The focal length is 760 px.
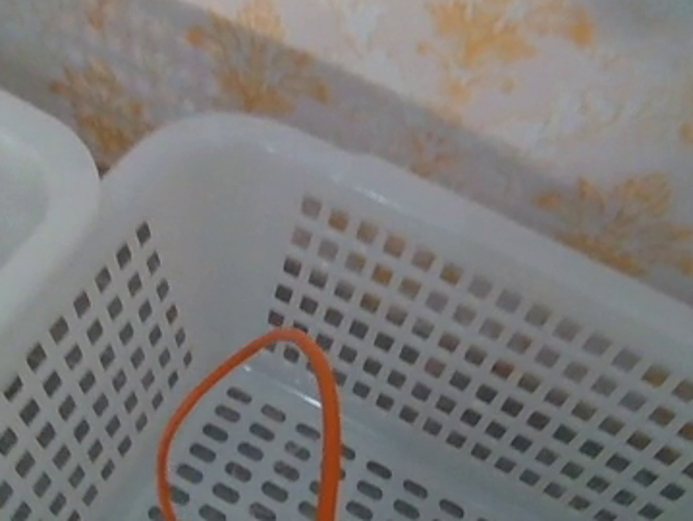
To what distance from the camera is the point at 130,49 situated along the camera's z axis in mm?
304

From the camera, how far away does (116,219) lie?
0.221m

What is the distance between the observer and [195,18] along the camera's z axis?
0.279 m

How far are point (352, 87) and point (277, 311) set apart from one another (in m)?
0.088

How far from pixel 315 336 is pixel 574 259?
0.329ft

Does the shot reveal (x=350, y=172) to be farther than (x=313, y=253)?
No

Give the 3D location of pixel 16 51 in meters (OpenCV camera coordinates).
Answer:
(-0.147, -0.093, 0.334)

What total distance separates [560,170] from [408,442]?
0.390 feet

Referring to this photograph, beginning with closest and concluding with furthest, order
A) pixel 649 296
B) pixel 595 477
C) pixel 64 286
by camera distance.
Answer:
1. pixel 64 286
2. pixel 649 296
3. pixel 595 477

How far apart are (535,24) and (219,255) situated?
0.417 ft

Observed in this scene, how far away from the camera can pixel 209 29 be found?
28.0cm

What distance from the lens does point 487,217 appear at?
9.60 inches

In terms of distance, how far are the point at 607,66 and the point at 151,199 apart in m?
0.141

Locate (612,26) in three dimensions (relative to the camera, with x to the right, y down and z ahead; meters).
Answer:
(0.074, -0.065, 0.216)

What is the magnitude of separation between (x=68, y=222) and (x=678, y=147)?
0.594ft

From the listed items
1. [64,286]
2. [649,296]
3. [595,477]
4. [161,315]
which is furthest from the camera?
[595,477]

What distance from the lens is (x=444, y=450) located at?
0.293 metres

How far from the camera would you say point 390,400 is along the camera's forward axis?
0.972ft

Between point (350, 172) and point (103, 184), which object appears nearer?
point (103, 184)

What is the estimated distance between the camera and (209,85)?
29.9 cm

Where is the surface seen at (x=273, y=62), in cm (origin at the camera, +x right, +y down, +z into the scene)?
(-2.7, -7.2, 27.8)

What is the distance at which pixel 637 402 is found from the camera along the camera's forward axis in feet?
0.824
